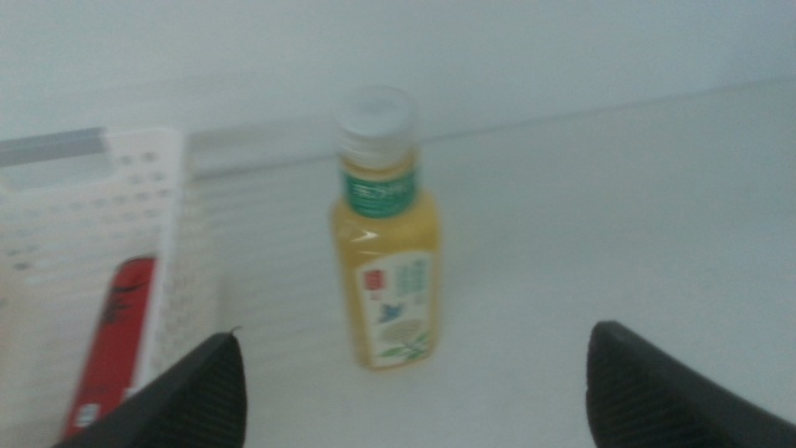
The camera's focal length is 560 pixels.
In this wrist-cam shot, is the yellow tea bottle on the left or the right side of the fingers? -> My answer: left.
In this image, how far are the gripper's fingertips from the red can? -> 12.1 in, roughly.
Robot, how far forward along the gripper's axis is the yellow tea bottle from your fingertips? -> I'd say 6.9 in.
